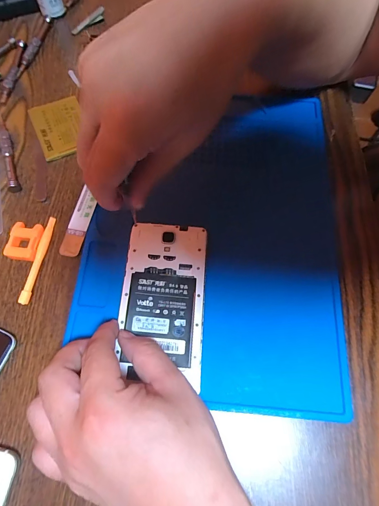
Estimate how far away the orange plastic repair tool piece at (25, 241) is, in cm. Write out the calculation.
Endpoints: (36, 224), (23, 261)
Real size ≈ 3.6 cm
Apparent size = √((36 - 23)² + (261 - 224)²) = 39 px
Focal length ≈ 290 px
Distance = focal length × real size / apparent size = 290 × 3.6 / 39 = 26.8 cm
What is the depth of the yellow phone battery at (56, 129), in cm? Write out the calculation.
Endpoints: (51, 102), (67, 155)
Real size ≈ 6.1 cm
Apparent size = √((67 - 51)² + (155 - 102)²) = 55 px
Distance = focal length × real size / apparent size = 290 × 6.1 / 55 = 32.2 cm
